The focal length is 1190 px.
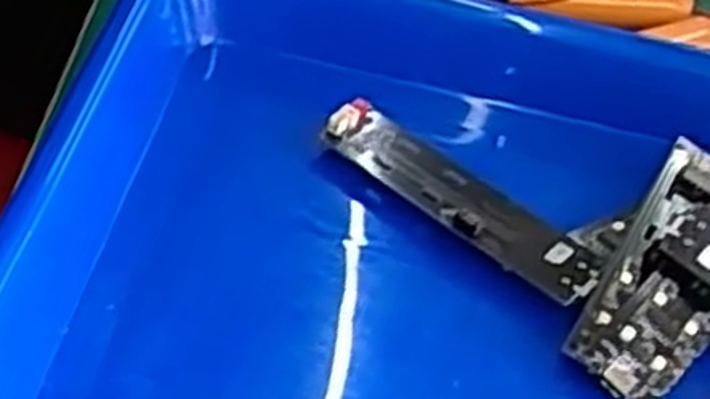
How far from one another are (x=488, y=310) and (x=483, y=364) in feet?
0.067

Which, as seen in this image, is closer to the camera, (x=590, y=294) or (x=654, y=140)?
(x=590, y=294)

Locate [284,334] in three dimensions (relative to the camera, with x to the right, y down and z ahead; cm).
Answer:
(-1.9, 3.6, 31.5)

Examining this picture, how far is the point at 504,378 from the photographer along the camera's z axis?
1.025 feet

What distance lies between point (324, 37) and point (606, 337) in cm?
13.6

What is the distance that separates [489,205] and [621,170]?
2.77 inches

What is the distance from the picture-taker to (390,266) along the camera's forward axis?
33.6 cm

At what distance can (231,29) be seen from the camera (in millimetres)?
390

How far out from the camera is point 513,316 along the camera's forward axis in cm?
32.8

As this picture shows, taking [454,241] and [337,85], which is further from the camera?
[337,85]

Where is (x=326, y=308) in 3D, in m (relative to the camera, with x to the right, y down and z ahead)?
(-0.008, 0.029, 0.319)

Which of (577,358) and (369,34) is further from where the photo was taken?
(369,34)

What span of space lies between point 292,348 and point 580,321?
0.258 feet

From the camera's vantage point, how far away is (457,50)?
383 mm

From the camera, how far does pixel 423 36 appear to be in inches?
15.07

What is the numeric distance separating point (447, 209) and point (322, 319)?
0.052 m

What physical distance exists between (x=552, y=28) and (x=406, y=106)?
53 mm

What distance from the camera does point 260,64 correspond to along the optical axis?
39.6 centimetres

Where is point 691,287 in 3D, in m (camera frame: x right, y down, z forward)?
(0.093, 0.024, 0.334)

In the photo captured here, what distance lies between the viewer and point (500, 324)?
326mm

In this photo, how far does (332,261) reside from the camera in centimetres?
33.1
